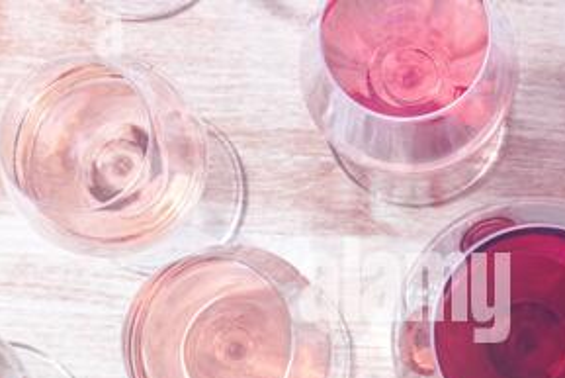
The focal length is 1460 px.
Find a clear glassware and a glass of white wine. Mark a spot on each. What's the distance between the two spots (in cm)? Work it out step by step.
Clear glassware: pixel (534, 339), depth ≈ 55.3 cm
Glass of white wine: pixel (118, 163), depth ≈ 57.7 cm
Offset across the image ≈ 17.6 cm
Depth offset = 57.7 − 55.3 = 2.4 cm
Distance = √(offset across the image² + depth offset²) = √(17.6² + 2.4²) = 17.8 cm
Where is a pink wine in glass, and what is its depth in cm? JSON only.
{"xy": [235, 351], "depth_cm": 57.4}
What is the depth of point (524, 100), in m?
0.579
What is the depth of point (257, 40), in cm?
58.3
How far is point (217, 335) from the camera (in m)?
0.578
